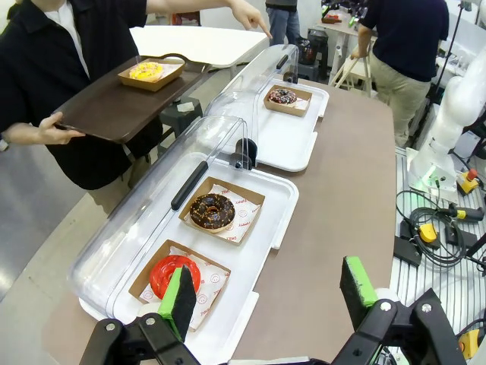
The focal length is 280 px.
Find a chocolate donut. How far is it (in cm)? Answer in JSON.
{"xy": [211, 211], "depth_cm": 56.2}
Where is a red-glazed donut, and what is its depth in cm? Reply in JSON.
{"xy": [161, 274], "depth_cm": 46.2}
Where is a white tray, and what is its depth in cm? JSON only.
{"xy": [213, 344], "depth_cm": 40.5}
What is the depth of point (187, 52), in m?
1.28
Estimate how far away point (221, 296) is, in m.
0.46
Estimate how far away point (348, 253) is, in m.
0.54
